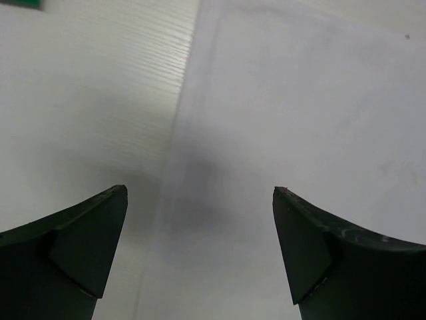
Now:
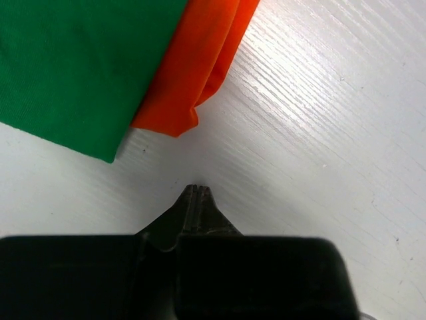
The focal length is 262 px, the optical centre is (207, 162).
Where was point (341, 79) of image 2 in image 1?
out of view
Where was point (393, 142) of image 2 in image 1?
out of view
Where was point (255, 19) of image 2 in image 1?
out of view
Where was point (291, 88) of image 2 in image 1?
out of view
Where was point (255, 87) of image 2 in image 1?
out of view
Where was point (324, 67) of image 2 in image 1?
out of view
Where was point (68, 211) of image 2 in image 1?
[24, 68]
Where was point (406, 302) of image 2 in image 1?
[298, 74]
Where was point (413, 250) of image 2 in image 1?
[281, 25]
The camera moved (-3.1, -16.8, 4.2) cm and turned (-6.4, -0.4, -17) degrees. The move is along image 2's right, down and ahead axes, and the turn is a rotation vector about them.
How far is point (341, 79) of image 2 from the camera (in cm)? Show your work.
Match in image 1: out of view, so can't triangulate
Estimated depth: about 12.8 cm
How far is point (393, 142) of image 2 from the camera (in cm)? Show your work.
Match in image 1: out of view, so can't triangulate
Estimated depth: about 13.8 cm
